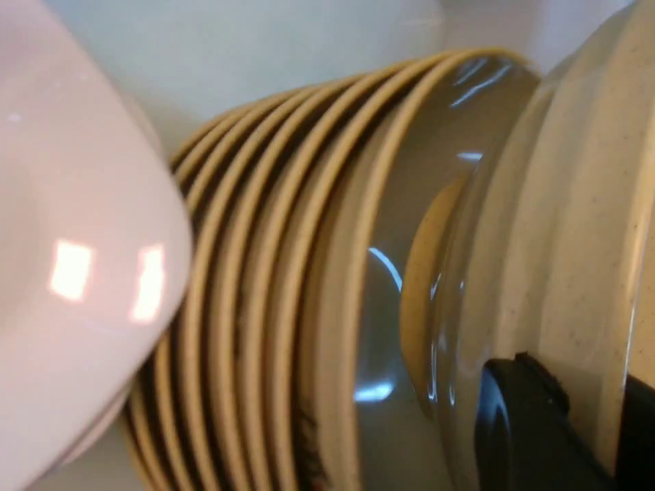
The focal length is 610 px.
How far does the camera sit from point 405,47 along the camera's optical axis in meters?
0.462

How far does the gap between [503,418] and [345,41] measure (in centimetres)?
36.6

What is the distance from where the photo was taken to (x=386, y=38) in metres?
0.451

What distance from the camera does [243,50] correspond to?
1.198ft

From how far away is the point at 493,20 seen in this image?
0.477 meters

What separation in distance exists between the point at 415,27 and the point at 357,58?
0.072 metres

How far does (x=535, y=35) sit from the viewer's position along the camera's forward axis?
466mm

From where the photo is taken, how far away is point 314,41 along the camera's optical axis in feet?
1.328

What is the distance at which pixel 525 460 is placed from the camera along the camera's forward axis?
86 mm

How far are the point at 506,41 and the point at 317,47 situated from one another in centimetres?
15.8

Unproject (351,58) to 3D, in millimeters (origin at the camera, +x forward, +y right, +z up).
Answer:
(425, 17, 128)

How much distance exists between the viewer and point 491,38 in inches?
18.77

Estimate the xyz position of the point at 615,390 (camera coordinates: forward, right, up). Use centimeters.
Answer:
(9.3, 4.3, -2.2)

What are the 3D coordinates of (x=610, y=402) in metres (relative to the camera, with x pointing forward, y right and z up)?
(0.097, 0.044, -0.025)

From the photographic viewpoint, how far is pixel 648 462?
0.088m
